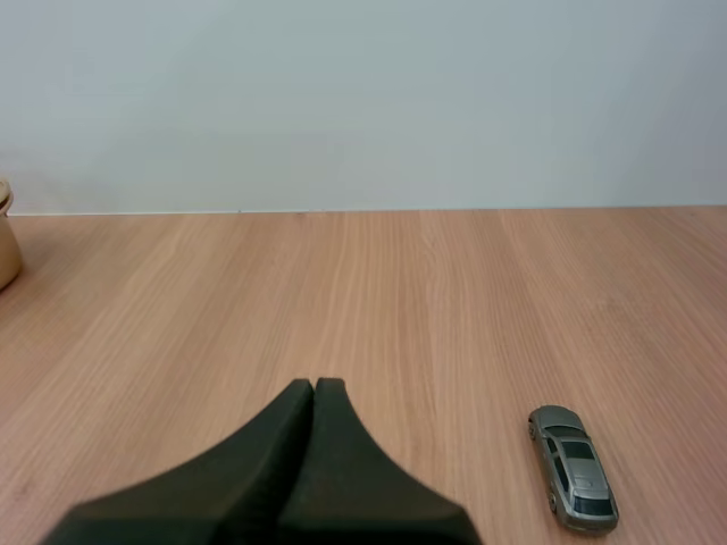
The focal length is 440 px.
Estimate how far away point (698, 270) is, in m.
0.369
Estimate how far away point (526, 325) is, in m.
0.324
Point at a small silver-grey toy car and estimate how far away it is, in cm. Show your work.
Pixel: (582, 500)
Endpoints: (547, 478), (599, 461)
Size in pixels = √((599 - 547)² + (478 - 461)²) = 55 px
True size ≈ 2.6 cm
Distance = focal length × true size / size in pixels = 440 × 2.6 / 55 = 20.8 cm
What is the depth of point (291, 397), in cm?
10.1
